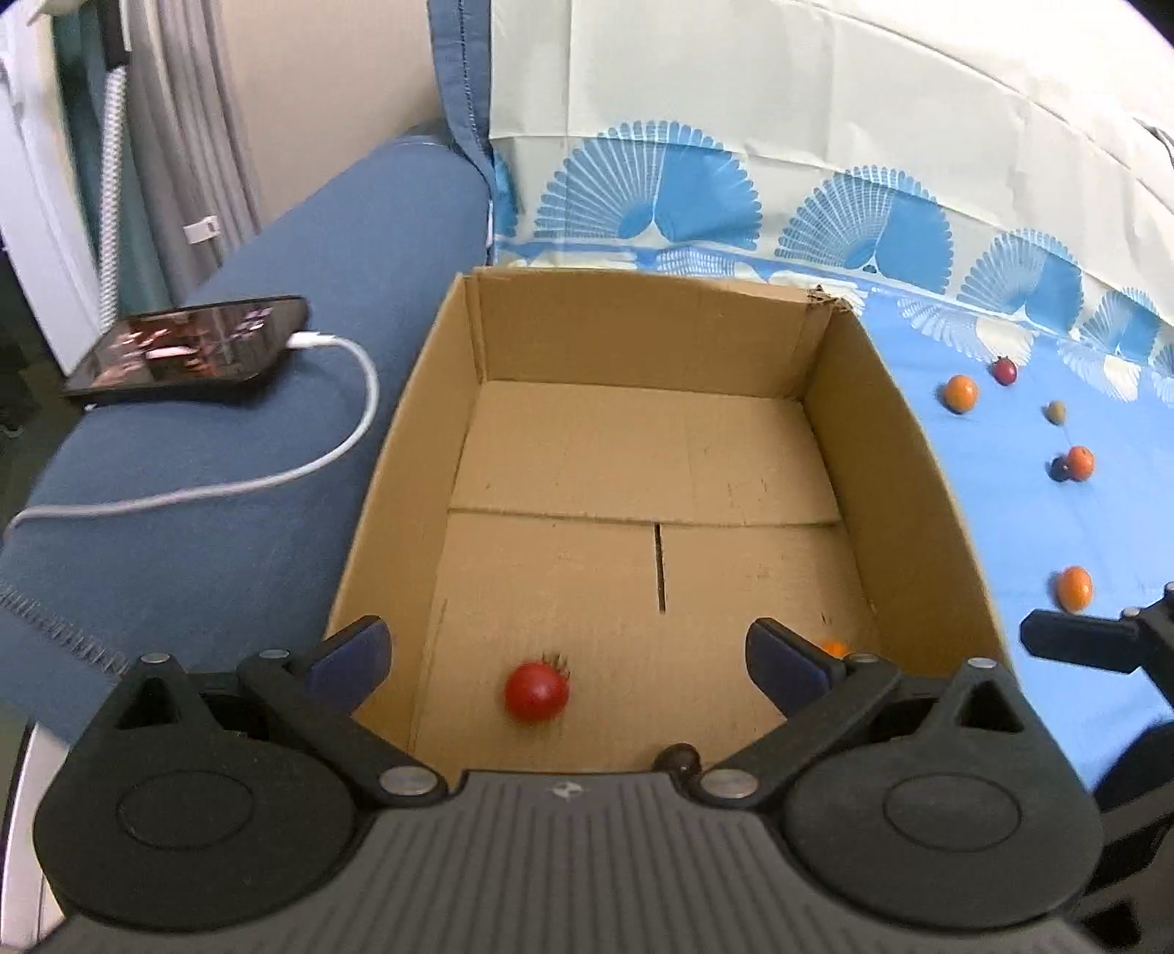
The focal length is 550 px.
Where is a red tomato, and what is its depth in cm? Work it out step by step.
Position in the image: (536, 687)
Endpoints: (504, 694), (569, 686)
Apparent size = √((569 - 504)² + (694 - 686)²) = 65 px
True size ≈ 3.1 cm
Depth = focal length × true size / apparent size = 550 × 3.1 / 65 = 26.2 cm
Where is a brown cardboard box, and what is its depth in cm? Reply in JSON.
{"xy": [617, 468], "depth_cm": 37.1}
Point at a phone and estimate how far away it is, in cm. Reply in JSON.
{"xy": [213, 352], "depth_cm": 22.6}
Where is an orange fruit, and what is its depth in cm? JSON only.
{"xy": [960, 392], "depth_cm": 44.4}
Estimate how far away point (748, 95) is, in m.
0.48
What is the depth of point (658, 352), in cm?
39.7
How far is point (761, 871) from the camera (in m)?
0.04
